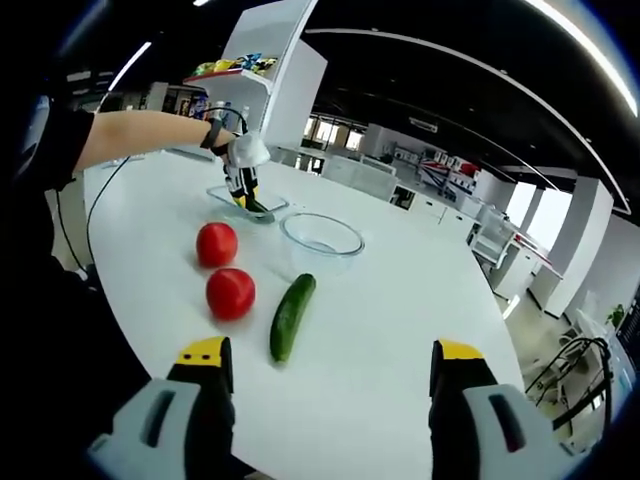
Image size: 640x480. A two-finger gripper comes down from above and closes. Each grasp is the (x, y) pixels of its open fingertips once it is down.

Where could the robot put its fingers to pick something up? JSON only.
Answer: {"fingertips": [[271, 308], [309, 322]]}

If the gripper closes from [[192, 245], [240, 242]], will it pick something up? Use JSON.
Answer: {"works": true}

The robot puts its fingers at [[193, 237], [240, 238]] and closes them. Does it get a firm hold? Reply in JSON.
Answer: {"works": true}

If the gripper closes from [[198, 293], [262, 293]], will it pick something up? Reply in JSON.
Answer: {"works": true}

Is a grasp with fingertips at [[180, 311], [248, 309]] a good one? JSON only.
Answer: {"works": false, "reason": "slips"}

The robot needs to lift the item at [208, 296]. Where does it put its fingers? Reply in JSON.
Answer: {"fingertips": [[202, 298], [258, 291]]}

